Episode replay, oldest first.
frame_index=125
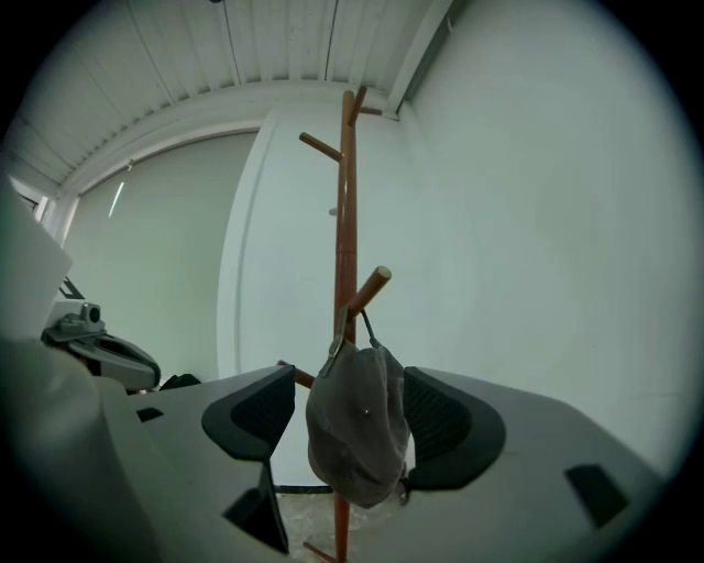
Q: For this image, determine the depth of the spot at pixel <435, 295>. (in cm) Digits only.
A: 77.1
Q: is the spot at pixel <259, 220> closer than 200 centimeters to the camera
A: yes
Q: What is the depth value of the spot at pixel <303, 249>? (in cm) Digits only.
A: 77.1
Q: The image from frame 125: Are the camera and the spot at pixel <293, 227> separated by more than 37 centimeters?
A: yes
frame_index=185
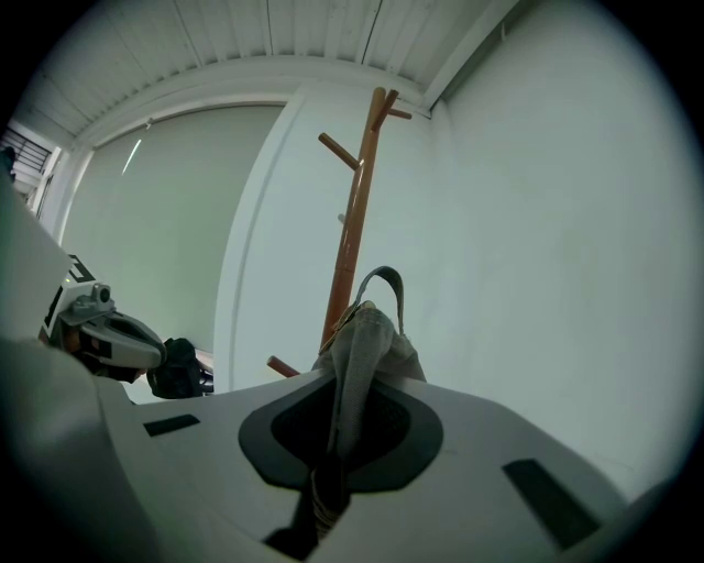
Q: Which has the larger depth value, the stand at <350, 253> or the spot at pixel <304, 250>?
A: spot at pixel <304, 250>
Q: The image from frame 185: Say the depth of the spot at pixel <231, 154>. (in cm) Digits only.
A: 78.8
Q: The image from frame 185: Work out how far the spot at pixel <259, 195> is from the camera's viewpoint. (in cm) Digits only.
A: 75.8
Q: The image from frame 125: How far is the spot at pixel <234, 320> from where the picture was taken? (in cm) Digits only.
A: 68.6
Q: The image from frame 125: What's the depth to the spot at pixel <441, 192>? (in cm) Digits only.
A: 72.5
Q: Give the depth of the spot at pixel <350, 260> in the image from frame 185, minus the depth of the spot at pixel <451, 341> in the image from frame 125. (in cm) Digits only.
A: -40.4
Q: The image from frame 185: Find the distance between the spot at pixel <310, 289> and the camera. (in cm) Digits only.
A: 77.0
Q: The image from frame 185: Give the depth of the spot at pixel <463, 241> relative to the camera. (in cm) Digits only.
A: 66.6
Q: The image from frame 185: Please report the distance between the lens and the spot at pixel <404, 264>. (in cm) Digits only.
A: 81.7
